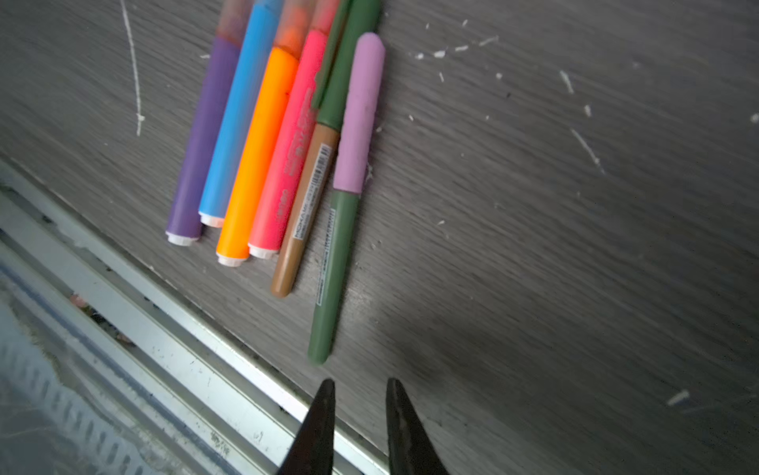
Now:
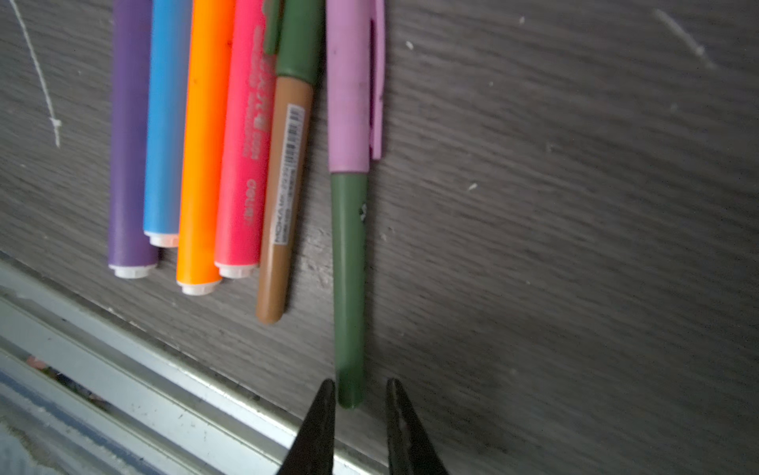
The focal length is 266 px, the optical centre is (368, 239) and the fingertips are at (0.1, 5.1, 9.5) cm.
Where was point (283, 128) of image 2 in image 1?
[315, 159]
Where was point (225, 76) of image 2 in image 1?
[280, 115]
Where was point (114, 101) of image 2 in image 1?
[195, 114]
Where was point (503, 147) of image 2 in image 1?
[465, 199]
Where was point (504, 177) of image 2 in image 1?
[463, 220]
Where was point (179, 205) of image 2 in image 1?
[229, 197]
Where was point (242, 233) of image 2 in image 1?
[272, 226]
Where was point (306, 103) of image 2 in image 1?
[334, 145]
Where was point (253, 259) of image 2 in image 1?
[276, 247]
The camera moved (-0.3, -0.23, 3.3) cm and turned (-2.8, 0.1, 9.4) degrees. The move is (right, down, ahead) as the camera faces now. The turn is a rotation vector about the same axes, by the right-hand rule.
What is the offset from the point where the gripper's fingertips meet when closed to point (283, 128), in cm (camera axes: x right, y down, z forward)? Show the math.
Match in image 1: (315, 159)
Lens distortion: small
Corrected for the turn = (315, 159) rotated by (2.8, -0.1, -9.4) degrees = (300, 155)
Shift in y = 155 - 128 = 27 px
Pixels from centre = 155 - 239 = -84 px
Depth = (focal length * move down - pixels from centre * move ahead) / shift = (266 * (-0.23) - (-84) * 3.3) / 27 = (-61.18 - (-277.2)) / 27 = 216.02 / 27 = 8.0 cm
Right of the camera ~ -2.5 cm
Down from the camera ~ -3.1 cm
From the fingertips = (right, down, depth) - fingertips = (-2.5, -3.1, 8.0) - (0.1, 5.1, 9.5) = (-2.6, -8.2, -1.5) cm
Would closing now pinch that exact spot? no
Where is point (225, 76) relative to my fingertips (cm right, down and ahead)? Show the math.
Match in image 1: (280, 115)
Lens distortion: small
Corrected for the turn = (280, 115) rotated by (2.8, -0.1, -9.4) degrees = (257, 115)
Shift in y = 115 - 76 = 39 px
Pixels from centre = 115 - 239 = -124 px
Depth = (focal length * move down - pixels from centre * move ahead) / shift = (266 * (-0.23) - (-124) * 3.3) / 39 = (-61.18 - (-409.2)) / 39 = 348.02 / 39 = 8.9 cm
Right of the camera ~ -4.8 cm
Down from the camera ~ -5.1 cm
From the fingertips = (right, down, depth) - fingertips = (-4.8, -5.1, 8.9) - (0.1, 5.1, 9.5) = (-4.9, -10.2, -0.6) cm
Would closing now pinch that exact spot? no
